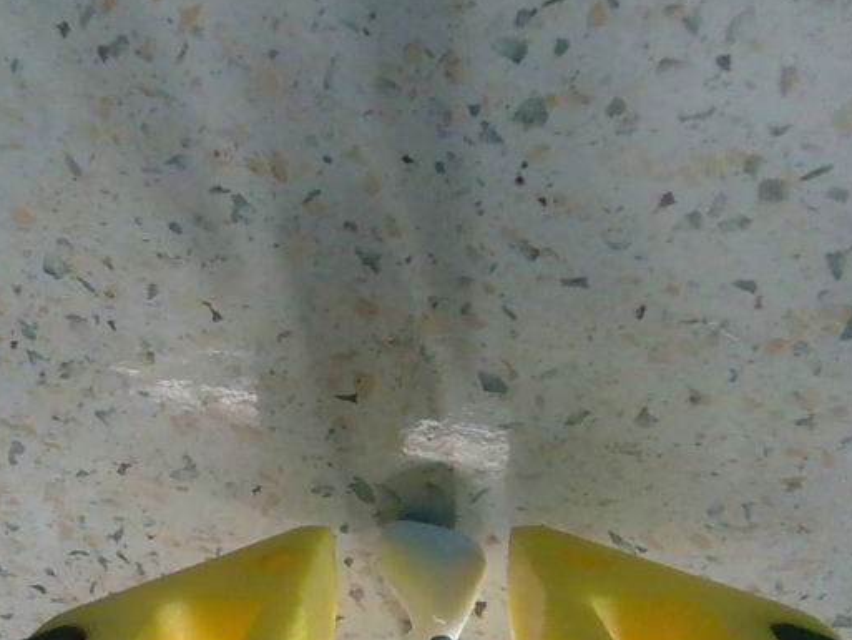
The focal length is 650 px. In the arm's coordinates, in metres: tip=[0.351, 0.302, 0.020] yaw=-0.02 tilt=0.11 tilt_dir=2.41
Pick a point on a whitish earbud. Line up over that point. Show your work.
Whitish earbud: pixel (437, 574)
Where the gripper would land: (420, 557)
Gap right in the image ≈ 0.003 m
Gap up in the image ≈ -0.002 m
Image right, in the arm's axes = (cos(yaw), sin(yaw)) = (cos(-0.02), sin(-0.02)) = (1.000, -0.020)
Image up, in the arm's axes = (-sin(yaw), cos(yaw)) = (0.020, 1.000)
Move = gap right * image right + gap up * image up = 0.003 * (1.000, -0.020) + (-0.002) * (0.020, 1.000) = (0.003, -0.002) m
Target = tip + move = (0.351, 0.302) + (0.003, -0.002) = (0.354, 0.300) m
Distance to move = sqrt(0.003^2 + (-0.002)^2) = 0.004 m
Lined up already (within 0.02 m)? 0.004 < 0.02, so yes
